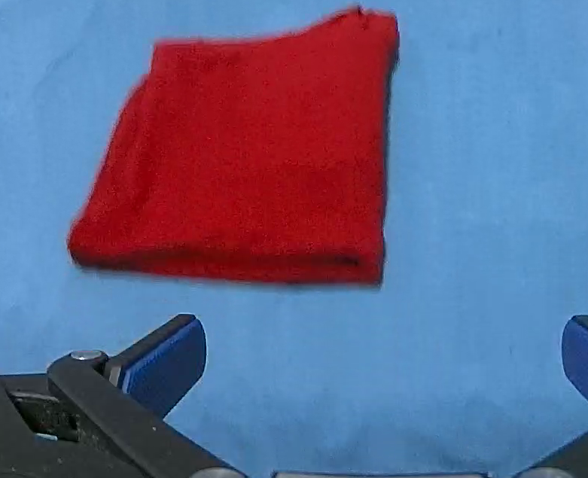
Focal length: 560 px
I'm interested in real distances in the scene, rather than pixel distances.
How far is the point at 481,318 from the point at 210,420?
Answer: about 19.2 cm
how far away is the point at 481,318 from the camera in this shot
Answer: about 36.1 cm
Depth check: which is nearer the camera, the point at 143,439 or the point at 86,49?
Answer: the point at 143,439
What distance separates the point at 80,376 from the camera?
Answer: about 9.0 cm
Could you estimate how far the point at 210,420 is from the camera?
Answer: about 34.4 cm
